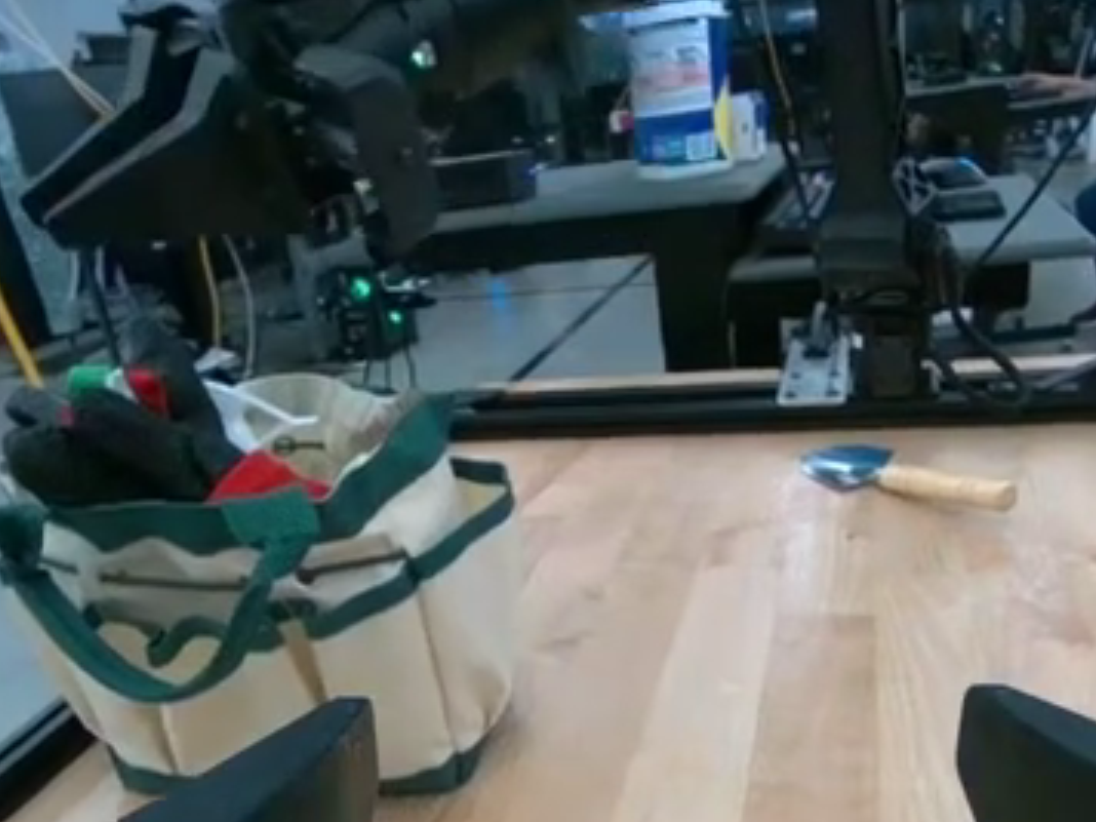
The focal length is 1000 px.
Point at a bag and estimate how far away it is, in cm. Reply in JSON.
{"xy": [241, 608], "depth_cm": 29.9}
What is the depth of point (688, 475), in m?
0.684
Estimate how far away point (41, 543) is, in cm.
33.3
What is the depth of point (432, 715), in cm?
35.2
